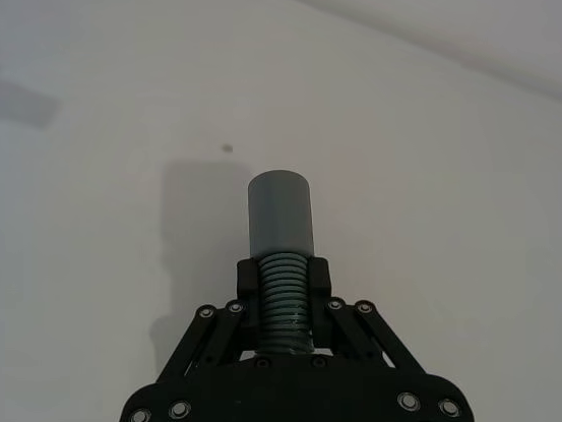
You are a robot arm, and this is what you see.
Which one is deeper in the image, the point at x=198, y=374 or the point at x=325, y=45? The point at x=325, y=45
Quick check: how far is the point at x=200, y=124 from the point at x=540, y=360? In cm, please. 18.8cm
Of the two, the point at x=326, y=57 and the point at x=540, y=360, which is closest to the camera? The point at x=540, y=360
